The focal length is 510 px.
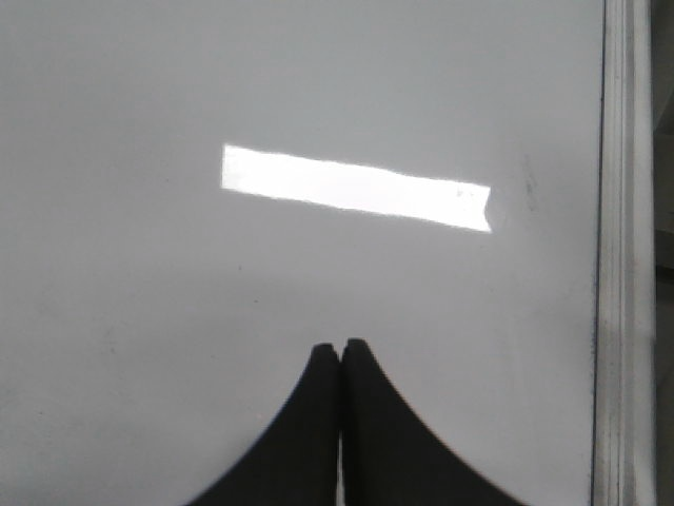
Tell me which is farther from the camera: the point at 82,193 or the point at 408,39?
the point at 408,39

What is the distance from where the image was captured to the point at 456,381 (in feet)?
0.606

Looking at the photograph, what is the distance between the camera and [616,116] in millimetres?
225

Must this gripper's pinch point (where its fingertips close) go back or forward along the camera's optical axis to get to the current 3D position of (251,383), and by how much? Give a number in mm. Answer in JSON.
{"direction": "forward", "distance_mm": 60}

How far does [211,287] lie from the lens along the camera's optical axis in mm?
184

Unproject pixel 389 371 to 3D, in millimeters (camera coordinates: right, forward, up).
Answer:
(17, 187, -47)

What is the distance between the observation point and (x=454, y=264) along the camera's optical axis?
198 mm

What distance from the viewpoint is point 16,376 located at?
171 mm

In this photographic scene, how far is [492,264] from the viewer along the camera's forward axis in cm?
20.0

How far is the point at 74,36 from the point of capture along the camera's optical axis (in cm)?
19.8

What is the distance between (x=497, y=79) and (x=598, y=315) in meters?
0.108

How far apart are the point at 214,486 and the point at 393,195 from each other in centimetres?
15.2

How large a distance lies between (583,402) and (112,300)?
0.172 metres

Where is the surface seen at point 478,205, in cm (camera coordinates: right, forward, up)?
(5.5, 20.8, 1.5)

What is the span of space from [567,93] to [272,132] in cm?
13.3

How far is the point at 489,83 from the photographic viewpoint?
227 millimetres

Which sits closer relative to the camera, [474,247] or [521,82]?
[474,247]

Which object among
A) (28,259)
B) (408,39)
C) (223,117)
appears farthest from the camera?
(408,39)

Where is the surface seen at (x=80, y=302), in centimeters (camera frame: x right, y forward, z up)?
(-9.0, 17.9, -2.1)

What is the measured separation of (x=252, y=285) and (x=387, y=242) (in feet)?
0.176

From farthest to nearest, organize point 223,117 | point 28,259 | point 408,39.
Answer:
point 408,39 → point 223,117 → point 28,259

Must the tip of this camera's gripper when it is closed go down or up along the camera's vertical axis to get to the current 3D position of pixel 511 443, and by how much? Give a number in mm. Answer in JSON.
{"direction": "down", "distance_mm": 39}

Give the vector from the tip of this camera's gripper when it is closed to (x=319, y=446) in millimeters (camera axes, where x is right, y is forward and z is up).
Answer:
(-4, -42, 2)

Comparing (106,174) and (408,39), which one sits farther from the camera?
(408,39)

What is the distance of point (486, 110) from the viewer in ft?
0.731

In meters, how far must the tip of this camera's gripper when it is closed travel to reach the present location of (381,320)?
0.072

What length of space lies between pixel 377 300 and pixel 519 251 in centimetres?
6.2
